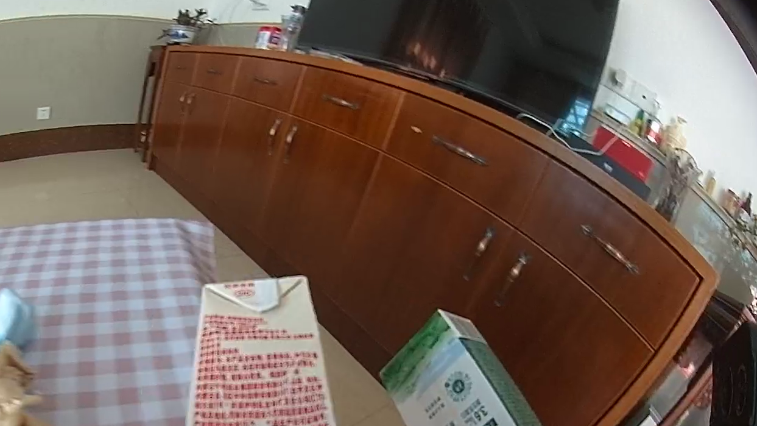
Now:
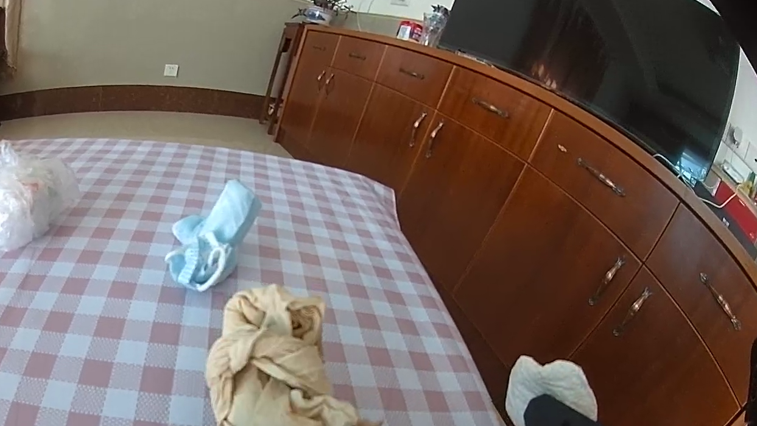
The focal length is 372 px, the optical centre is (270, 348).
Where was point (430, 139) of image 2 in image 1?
[286, 144]
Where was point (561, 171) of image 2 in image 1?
[417, 152]
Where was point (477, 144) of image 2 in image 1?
[331, 142]
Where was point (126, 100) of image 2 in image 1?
[3, 151]
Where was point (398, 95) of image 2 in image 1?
[254, 105]
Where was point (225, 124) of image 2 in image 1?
[100, 159]
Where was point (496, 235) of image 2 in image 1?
[360, 229]
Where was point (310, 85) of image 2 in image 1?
[174, 107]
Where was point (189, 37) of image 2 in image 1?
[58, 76]
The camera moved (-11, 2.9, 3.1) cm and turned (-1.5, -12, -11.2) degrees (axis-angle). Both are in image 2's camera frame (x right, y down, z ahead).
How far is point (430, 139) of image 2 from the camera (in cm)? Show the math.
Match in image 1: (286, 144)
Lens distortion: too large to triangulate
Depth by eye ≈ 95.8 cm
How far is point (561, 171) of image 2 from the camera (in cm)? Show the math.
Match in image 1: (417, 152)
Lens distortion: too large to triangulate
Depth by eye ≈ 59.7 cm
